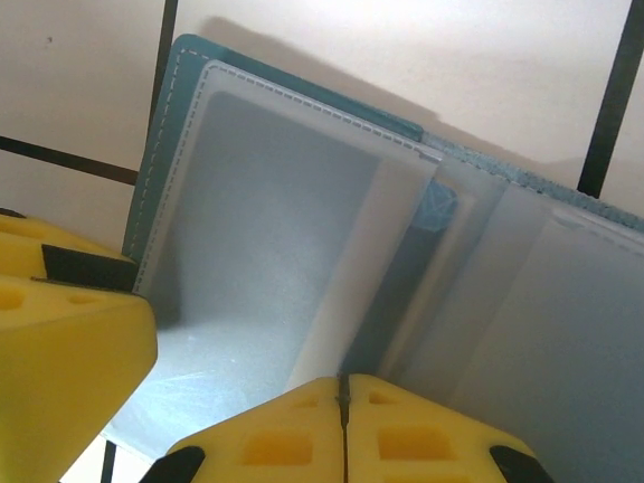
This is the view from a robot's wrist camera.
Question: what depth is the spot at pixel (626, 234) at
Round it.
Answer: 7 centimeters

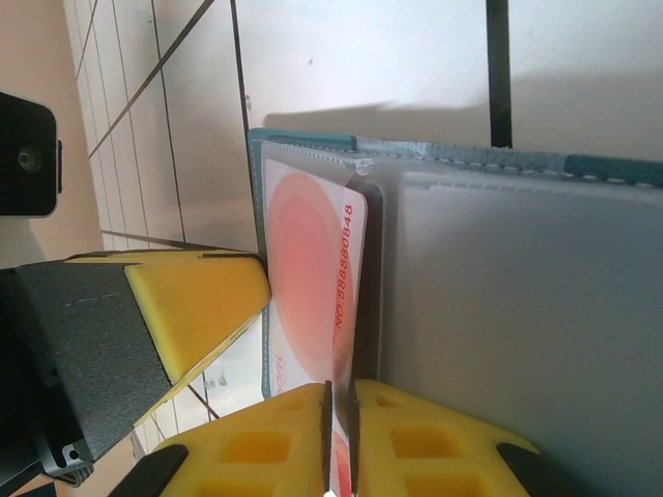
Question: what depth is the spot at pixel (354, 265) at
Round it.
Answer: 9 centimeters

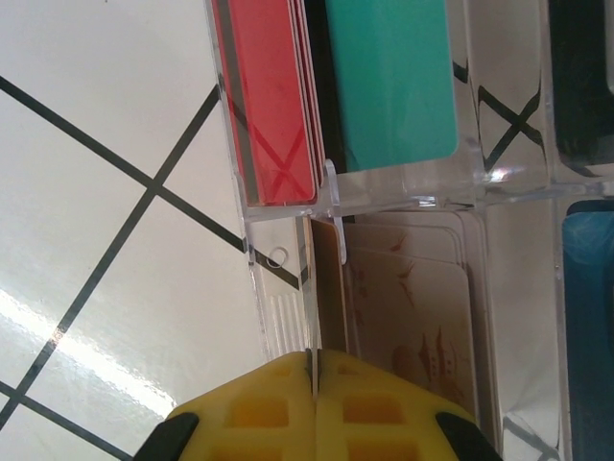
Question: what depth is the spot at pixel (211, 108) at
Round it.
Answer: 14 centimeters

